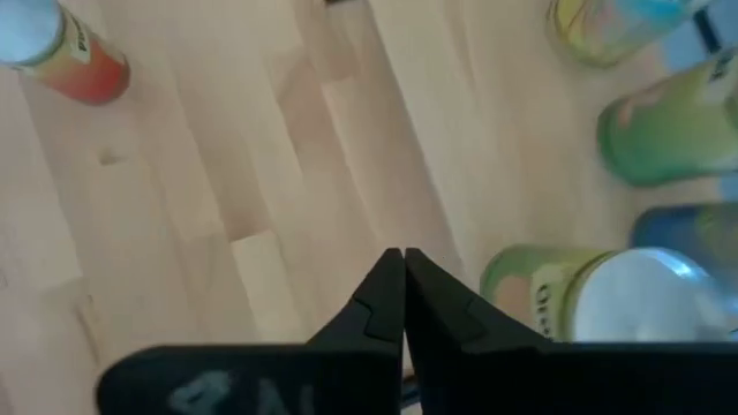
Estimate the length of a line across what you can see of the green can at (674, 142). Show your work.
Real size ≈ 5.9 cm
Edges: (664, 80), (681, 178)
Size in the image = sqrt((681 - 664)^2 + (178 - 80)^2) = 99 px
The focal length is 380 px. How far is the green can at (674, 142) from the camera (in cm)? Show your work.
Depth = focal length * real size / size in the image = 380 * 5.9 / 99 = 22.6 cm
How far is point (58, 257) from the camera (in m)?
0.365
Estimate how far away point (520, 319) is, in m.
0.196
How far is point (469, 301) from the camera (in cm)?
7.3
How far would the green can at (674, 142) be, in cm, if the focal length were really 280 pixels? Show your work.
Depth = focal length * real size / size in the image = 280 * 5.9 / 99 = 16.7 cm
